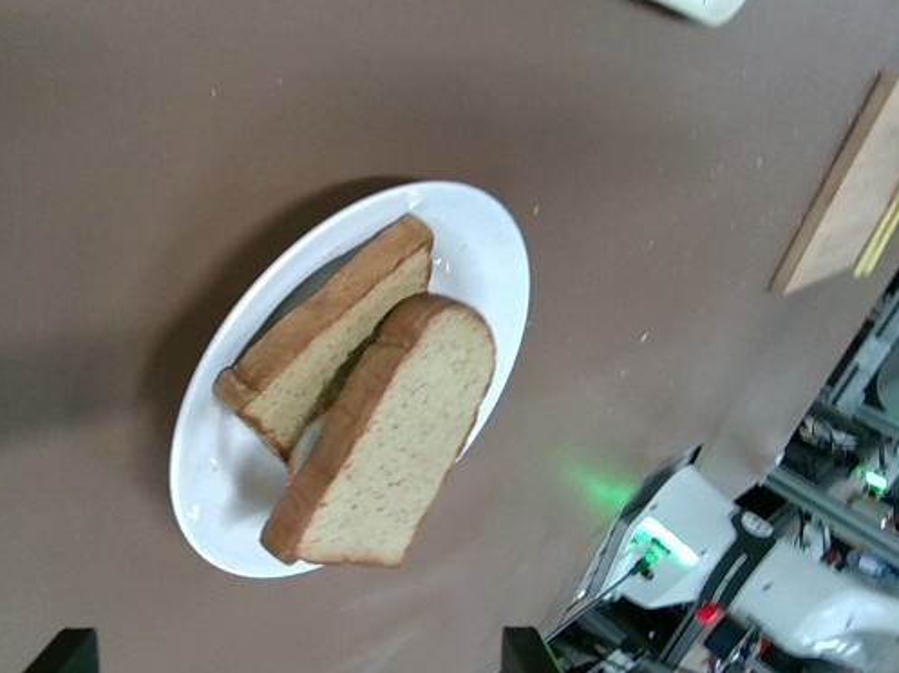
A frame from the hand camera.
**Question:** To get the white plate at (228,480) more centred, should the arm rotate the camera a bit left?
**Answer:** yes

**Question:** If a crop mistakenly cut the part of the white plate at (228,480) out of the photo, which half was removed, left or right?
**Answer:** left

